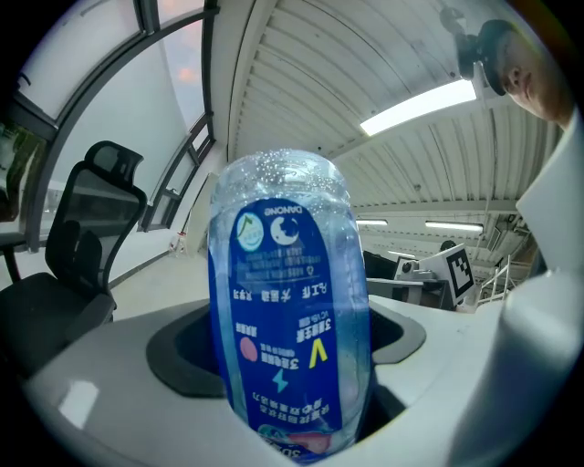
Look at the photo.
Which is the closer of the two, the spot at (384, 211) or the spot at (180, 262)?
The spot at (180, 262)
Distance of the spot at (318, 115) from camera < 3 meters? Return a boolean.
True
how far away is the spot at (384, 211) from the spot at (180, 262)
4.70 meters
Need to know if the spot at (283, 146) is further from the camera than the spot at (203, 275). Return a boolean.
True
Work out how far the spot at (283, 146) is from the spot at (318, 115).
1.20 meters
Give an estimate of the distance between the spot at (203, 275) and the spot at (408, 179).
4.11 meters
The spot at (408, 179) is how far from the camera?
2.01 meters
